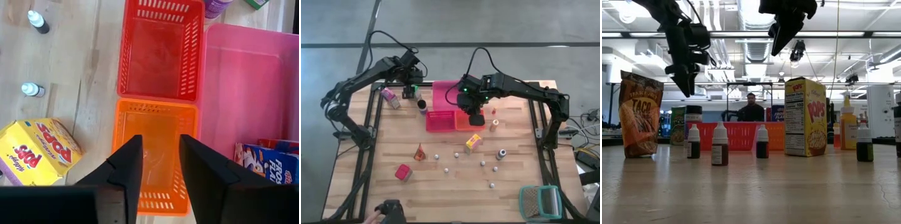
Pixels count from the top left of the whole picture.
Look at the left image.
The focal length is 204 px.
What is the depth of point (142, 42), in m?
0.333
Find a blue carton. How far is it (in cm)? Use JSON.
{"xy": [287, 163], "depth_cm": 23.7}
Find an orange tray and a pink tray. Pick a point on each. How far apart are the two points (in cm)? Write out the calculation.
Orange tray: pixel (153, 155), depth ~ 32.8 cm
Pink tray: pixel (259, 93), depth ~ 35.5 cm
Gap in the image plane ~ 21.3 cm
Depth gap = 35.5 - 32.8 = 2.7 cm
Straight-line distance = sqrt(gap in the image plane**2 + depth gap**2) = sqrt(21.3**2 + 2.7**2) = 21.5 cm
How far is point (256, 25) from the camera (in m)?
0.361
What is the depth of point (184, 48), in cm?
33.3
